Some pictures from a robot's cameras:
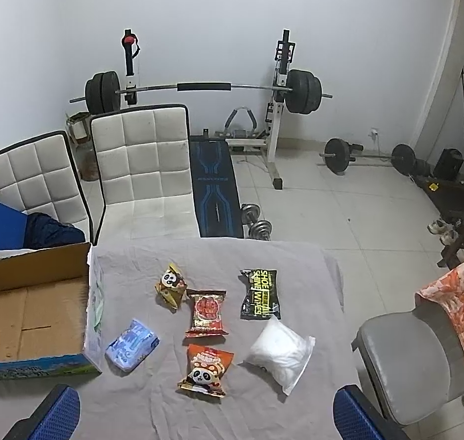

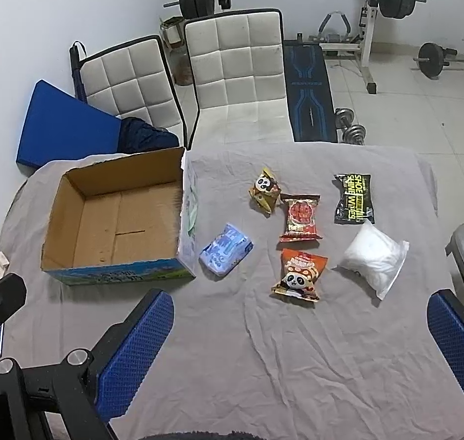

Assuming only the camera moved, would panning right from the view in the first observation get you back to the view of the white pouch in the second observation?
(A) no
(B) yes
A
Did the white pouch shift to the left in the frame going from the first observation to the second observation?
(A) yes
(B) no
B
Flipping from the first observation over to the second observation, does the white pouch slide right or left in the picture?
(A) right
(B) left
A
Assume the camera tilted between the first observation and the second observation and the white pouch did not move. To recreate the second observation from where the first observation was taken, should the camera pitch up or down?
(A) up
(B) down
B
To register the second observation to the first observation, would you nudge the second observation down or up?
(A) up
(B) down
B
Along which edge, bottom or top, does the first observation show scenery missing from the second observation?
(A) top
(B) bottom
A
